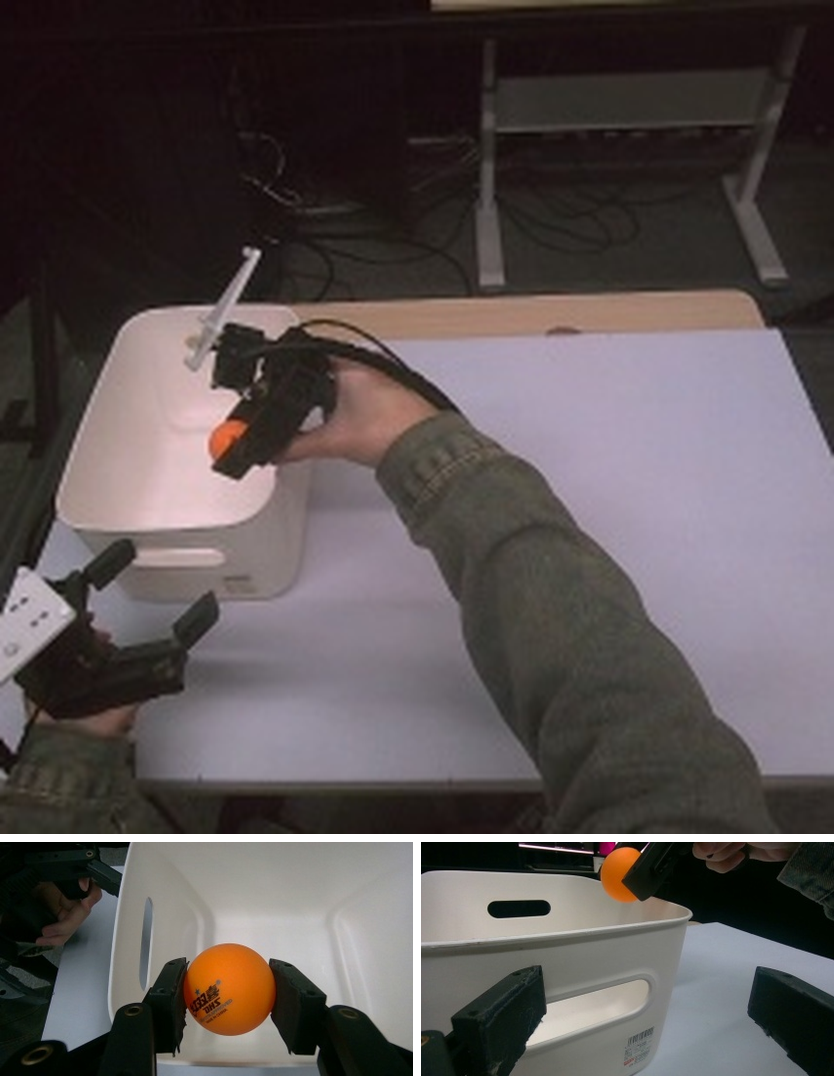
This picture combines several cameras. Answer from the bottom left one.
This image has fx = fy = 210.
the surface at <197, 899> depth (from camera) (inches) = 10.5
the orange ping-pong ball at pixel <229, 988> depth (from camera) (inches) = 2.8
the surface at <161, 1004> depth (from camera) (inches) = 2.5
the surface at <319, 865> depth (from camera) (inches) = 8.8
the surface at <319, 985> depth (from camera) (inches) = 10.4
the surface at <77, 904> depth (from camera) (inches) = 8.6
